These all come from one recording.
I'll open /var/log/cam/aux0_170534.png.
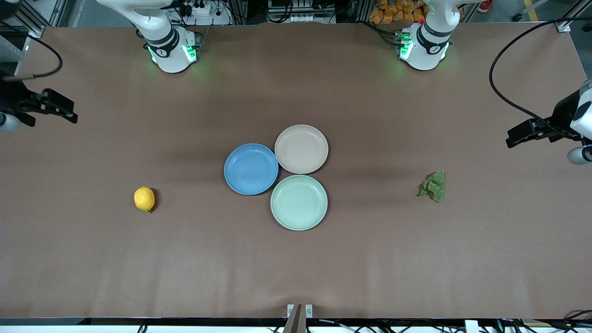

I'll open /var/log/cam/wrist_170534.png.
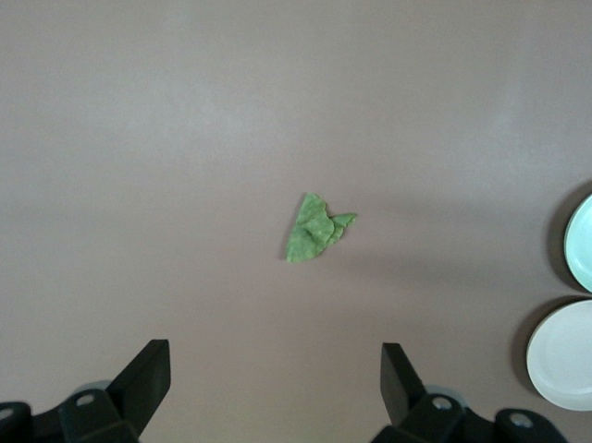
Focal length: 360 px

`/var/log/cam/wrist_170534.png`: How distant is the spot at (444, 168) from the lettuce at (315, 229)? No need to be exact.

23 cm

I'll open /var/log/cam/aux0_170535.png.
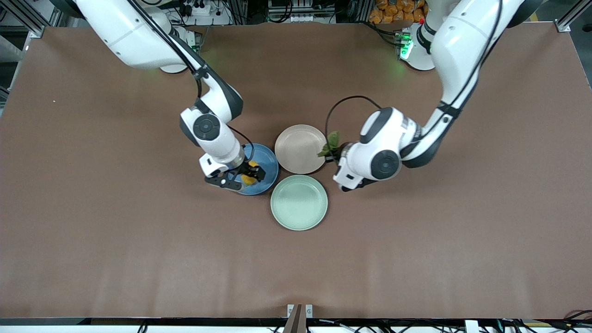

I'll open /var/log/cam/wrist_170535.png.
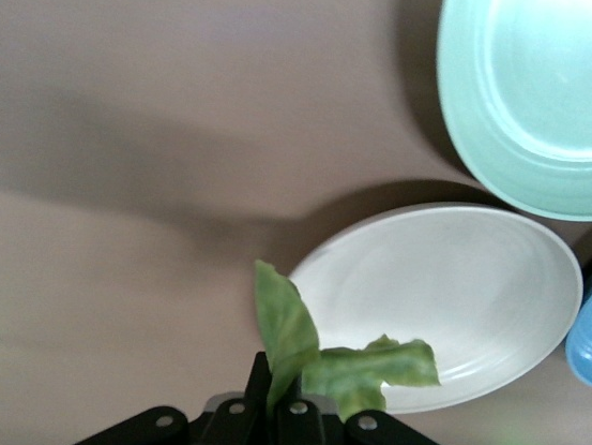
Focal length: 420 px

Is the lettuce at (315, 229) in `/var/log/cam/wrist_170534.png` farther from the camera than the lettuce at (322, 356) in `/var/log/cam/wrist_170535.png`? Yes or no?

yes

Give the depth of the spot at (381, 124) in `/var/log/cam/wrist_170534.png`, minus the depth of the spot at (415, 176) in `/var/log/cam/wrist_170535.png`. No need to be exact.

33 cm

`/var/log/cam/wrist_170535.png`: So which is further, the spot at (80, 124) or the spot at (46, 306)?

the spot at (46, 306)

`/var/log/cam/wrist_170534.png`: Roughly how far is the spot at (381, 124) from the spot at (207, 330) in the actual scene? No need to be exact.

45 cm

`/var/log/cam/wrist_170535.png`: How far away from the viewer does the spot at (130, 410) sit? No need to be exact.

36 cm

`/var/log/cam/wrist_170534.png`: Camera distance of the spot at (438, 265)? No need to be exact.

59 cm

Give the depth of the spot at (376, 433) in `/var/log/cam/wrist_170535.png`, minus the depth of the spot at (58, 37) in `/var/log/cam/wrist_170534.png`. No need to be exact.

-44 cm

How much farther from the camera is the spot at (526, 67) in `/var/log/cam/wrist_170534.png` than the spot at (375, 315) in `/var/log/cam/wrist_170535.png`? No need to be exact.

26 cm

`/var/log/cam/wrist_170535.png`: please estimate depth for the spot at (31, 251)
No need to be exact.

25 cm

